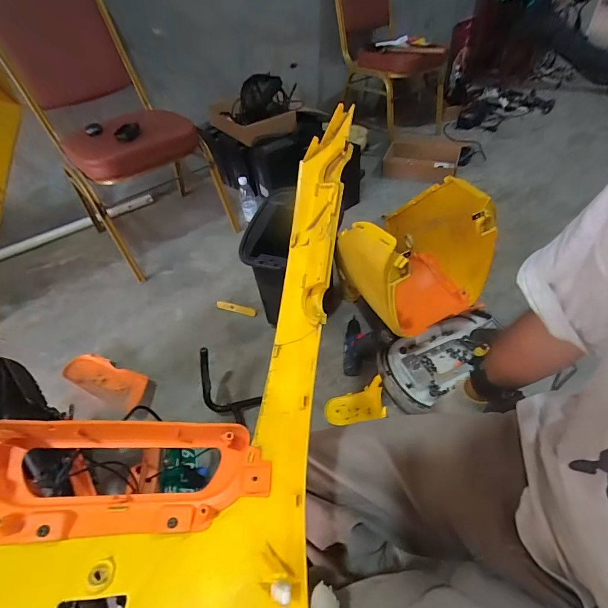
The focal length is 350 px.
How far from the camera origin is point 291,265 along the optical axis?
0.378 meters

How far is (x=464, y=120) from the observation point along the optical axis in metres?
2.314

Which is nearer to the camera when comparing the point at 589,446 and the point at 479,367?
the point at 589,446

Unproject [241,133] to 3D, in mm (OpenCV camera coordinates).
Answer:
(-282, -783, 1650)

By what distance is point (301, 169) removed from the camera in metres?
0.384

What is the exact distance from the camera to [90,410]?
1.003 m

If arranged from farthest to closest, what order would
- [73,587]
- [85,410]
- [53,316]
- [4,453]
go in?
[53,316]
[85,410]
[4,453]
[73,587]

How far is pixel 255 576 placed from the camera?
0.991ft

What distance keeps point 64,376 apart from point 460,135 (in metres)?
2.428

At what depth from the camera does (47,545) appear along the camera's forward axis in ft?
1.027

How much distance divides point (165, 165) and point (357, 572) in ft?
4.906

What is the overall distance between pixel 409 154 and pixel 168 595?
223.7 cm

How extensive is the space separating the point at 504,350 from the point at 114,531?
479 mm

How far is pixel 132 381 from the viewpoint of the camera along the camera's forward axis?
3.465ft

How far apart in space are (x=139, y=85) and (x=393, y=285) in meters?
1.415

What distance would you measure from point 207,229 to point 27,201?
796mm

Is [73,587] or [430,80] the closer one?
[73,587]

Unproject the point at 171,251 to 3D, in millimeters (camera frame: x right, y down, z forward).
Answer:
(-564, -228, 1561)

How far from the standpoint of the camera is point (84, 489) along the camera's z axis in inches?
22.32

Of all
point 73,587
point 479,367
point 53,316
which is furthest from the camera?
point 53,316

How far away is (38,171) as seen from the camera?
1599mm

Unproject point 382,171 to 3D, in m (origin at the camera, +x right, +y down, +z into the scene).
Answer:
(0.428, -0.712, 1.877)

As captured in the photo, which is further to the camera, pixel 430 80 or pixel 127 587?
pixel 430 80
